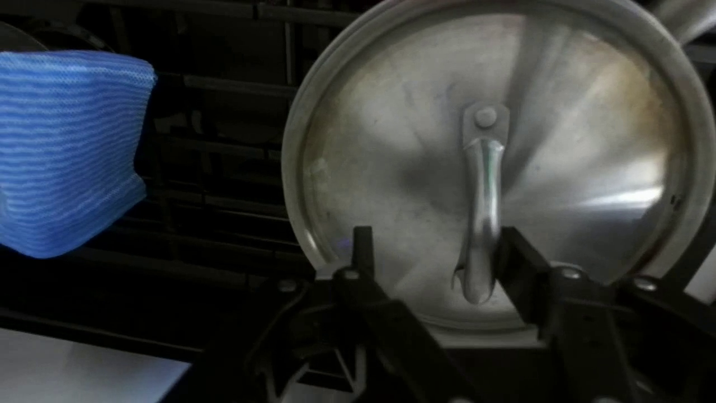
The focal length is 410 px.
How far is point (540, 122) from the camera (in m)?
0.177
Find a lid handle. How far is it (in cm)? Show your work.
Position in the image: (485, 196)
Endpoints: (472, 303), (487, 103)
Apparent size = √((487 − 472)² + (303 − 103)²) = 201 px
Physical size ≈ 8.7 cm
Depth = focal length × physical size / apparent size = 410 × 8.7 / 201 = 17.7 cm
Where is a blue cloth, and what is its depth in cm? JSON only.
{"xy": [67, 150], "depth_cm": 26.8}
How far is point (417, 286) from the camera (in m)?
0.218
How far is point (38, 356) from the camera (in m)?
0.353
